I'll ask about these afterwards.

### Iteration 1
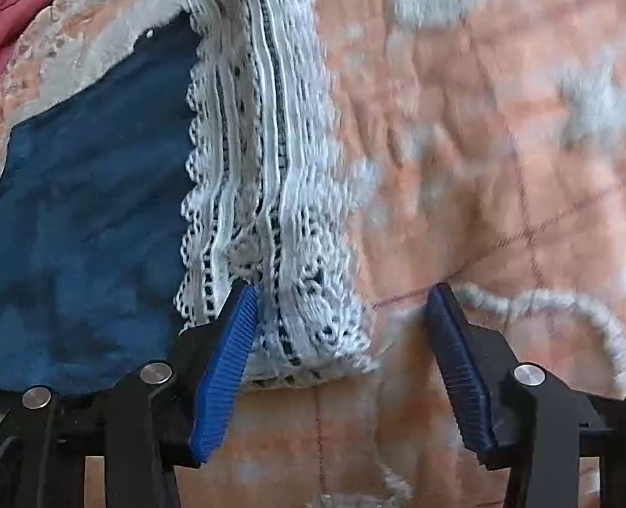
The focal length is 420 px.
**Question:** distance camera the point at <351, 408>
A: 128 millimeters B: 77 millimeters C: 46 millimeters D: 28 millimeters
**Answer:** A

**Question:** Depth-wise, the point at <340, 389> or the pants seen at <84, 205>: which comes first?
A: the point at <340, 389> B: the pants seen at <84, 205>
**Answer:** A

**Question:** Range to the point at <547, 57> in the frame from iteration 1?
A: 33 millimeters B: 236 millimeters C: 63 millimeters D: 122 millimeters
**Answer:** D

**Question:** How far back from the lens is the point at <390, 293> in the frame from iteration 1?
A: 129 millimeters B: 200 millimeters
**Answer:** A


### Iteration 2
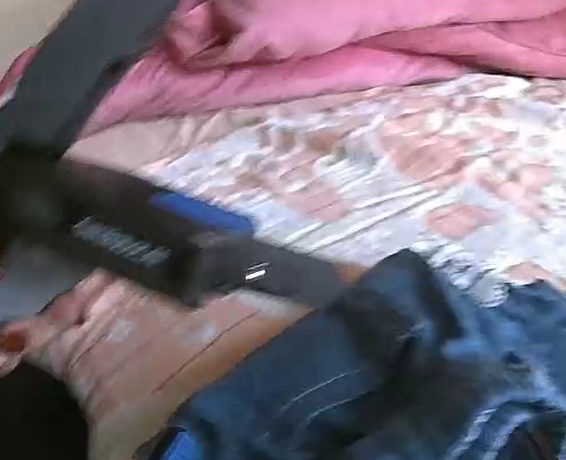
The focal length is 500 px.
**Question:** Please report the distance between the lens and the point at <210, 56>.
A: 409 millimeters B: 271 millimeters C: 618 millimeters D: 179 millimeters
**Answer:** C


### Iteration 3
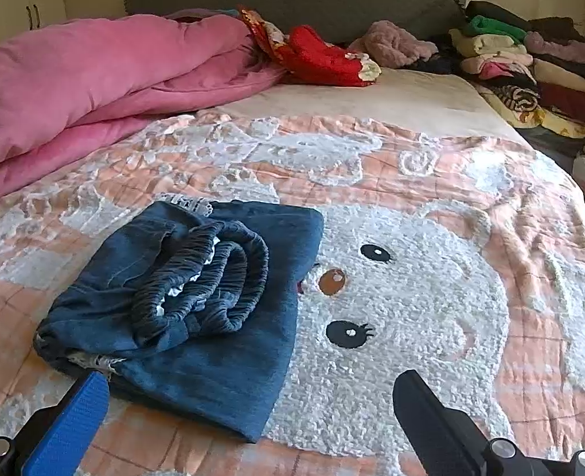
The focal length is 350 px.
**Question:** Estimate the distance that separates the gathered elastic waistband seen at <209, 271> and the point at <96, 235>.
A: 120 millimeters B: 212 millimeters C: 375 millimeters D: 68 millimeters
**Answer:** B

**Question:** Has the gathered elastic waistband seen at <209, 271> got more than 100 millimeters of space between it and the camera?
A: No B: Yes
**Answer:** B

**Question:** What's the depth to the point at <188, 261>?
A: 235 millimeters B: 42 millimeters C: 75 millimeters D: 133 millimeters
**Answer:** A

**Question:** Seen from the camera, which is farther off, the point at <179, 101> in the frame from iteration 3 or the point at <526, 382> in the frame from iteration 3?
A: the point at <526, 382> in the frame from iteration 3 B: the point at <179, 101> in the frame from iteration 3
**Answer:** B

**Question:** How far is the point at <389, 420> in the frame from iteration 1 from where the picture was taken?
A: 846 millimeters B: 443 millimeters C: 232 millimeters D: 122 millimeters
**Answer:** D

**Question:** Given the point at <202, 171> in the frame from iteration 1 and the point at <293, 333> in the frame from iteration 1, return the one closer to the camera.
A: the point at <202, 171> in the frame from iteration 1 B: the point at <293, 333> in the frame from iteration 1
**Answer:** B

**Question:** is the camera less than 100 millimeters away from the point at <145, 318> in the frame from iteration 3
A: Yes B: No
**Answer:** B

